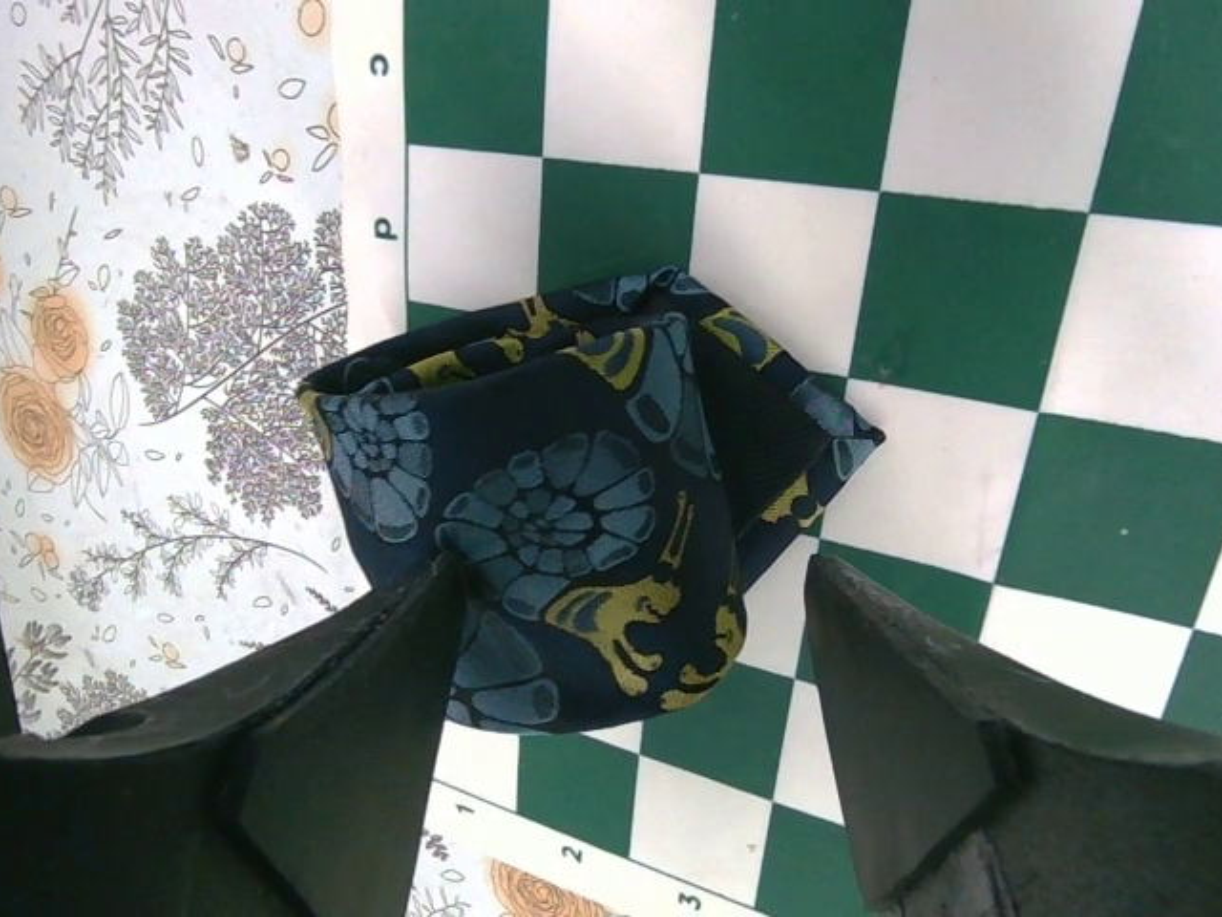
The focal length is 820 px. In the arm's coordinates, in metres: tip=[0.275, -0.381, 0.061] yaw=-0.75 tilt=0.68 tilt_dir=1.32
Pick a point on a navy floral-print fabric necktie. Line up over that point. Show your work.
Navy floral-print fabric necktie: pixel (587, 438)
Spot straight below the gripper: (631, 570)
Offset right in the picture ≈ -0.005 m
Offset up in the picture ≈ 0.025 m
Picture right, in the arm's axes = (cos(yaw), sin(yaw)) = (cos(-0.75), sin(-0.75)) = (0.732, -0.682)
Picture up, in the arm's axes = (-sin(yaw), cos(yaw)) = (0.682, 0.732)
Move = offset right × picture right + offset up × picture up = -0.005 × (0.732, -0.682) + 0.025 × (0.682, 0.732) = (0.013, 0.022) m
New position = tip + move = (0.275, -0.381) + (0.013, 0.022) = (0.288, -0.359) m
Distance to move = √(0.013² + 0.022²) = 0.026 m
Lined up before the move (within 0.02 m)? 0.026 ≥ 0.02, so no
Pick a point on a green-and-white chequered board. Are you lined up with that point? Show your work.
Green-and-white chequered board: pixel (1070, 214)
Spot straight below the gripper: (631, 570)
Offset right in the picture ≈ 0.067 m
Offset up in the picture ≈ 0.063 m
Picture right, in the arm's axes = (cos(yaw), sin(yaw)) = (cos(-0.75), sin(-0.75)) = (0.732, -0.682)
Picture up, in the arm's axes = (-sin(yaw), cos(yaw)) = (0.682, 0.732)
Move = offset right × picture right + offset up × picture up = 0.067 × (0.732, -0.682) + 0.063 × (0.682, 0.732) = (0.092, 0.000) m
New position = tip + move = (0.275, -0.381) + (0.092, 0.000) = (0.367, -0.381) m
Distance to move = √(0.092² + 0.000²) = 0.092 m
Lined up (within 0.02 m)? 0.092 ≥ 0.02, so no
